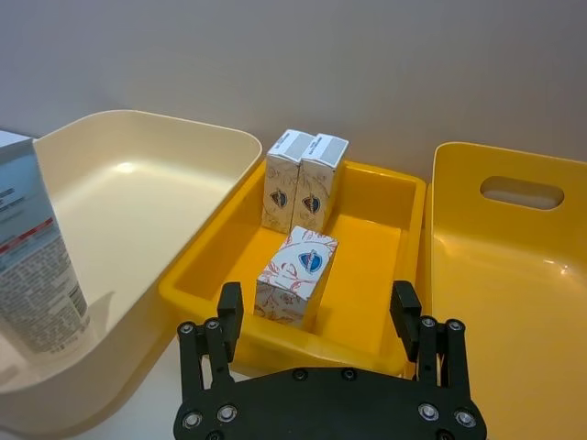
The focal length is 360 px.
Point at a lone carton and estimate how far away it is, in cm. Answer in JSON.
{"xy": [296, 277], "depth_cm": 23.0}
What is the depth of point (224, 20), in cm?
37.3
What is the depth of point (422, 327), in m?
0.145
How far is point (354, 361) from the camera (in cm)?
22.2
